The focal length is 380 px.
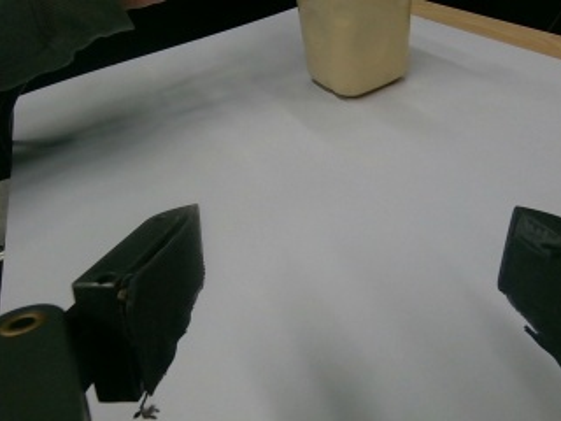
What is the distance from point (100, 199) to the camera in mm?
322

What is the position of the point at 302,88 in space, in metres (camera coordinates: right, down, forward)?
(0.023, -0.127, 0.396)

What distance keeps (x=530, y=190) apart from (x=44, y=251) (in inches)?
13.30

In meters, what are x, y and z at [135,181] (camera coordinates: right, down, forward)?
(-0.120, -0.024, 0.331)

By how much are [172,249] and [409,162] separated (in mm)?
233

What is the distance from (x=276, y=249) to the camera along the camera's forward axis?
243 mm

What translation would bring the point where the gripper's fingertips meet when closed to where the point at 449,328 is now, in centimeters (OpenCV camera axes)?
(6.5, 5.2, 7.0)

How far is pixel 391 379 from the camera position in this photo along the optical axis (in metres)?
0.170

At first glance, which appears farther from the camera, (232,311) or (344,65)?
(344,65)

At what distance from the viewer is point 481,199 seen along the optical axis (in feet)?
0.776

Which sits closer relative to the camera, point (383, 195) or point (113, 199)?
point (383, 195)

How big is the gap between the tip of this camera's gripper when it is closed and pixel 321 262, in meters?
0.119

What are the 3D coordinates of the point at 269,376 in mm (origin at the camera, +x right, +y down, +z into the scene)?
(-5, 80, 185)

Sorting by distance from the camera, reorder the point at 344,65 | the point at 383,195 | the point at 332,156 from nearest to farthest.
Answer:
1. the point at 383,195
2. the point at 332,156
3. the point at 344,65

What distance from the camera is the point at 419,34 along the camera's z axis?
1.447 ft

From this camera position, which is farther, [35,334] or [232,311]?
[232,311]

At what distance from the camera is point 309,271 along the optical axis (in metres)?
0.225

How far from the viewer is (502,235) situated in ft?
0.697

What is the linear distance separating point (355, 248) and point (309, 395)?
8.9 centimetres

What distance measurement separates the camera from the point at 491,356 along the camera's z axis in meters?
0.167

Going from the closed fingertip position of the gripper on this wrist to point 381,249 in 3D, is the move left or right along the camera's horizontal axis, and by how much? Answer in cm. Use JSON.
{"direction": "right", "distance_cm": 4.2}

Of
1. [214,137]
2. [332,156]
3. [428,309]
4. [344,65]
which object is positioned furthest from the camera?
[214,137]

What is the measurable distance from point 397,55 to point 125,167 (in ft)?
0.875

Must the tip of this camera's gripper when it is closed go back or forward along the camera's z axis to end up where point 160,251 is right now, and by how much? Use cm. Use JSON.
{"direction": "back", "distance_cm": 3.5}

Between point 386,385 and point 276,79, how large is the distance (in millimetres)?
341

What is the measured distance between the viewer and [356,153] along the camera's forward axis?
29.8 centimetres

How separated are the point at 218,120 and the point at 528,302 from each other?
34.1 cm
